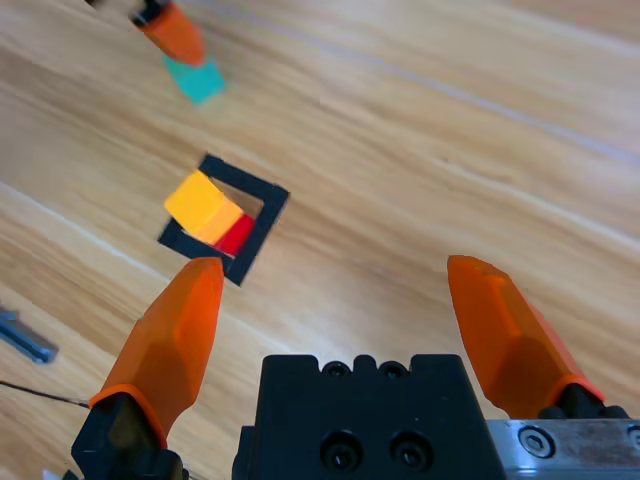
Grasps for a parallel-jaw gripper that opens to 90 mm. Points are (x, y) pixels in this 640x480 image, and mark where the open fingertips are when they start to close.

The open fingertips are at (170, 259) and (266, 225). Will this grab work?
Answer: No

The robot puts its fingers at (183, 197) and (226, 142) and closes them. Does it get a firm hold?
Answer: No

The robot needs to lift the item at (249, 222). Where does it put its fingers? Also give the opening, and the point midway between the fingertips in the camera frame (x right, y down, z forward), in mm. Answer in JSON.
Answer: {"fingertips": [[176, 244], [252, 184]], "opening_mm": 83, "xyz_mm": [-89, -28, 332]}

